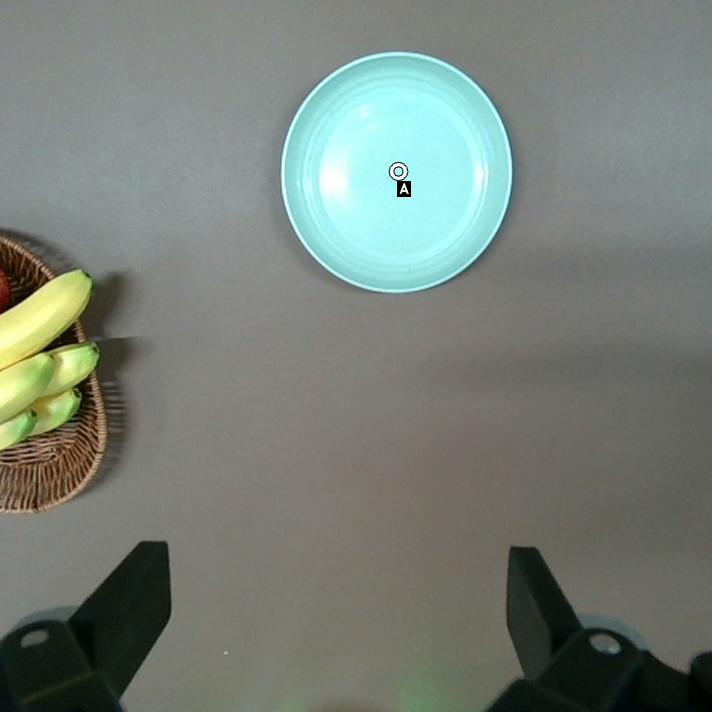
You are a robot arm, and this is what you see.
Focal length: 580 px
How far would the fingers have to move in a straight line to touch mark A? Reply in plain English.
From the end effector fingertips to mark A it is 41.8cm.

